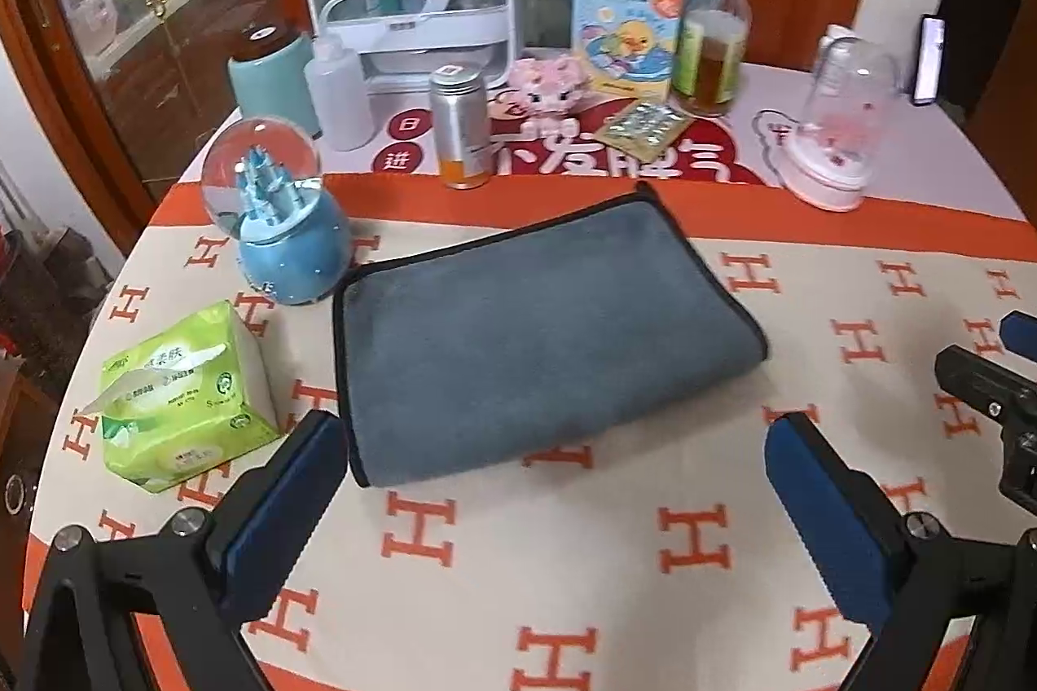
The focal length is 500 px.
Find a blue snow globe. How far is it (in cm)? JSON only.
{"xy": [261, 176], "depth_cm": 32.7}
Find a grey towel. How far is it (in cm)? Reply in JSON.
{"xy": [538, 338], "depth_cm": 35.9}
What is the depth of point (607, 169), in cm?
50.2
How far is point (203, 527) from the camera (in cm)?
6.3
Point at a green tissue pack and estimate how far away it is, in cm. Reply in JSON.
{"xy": [185, 404], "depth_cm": 26.2}
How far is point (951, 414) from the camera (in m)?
0.32
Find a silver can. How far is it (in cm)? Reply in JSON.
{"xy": [461, 121], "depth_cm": 42.5}
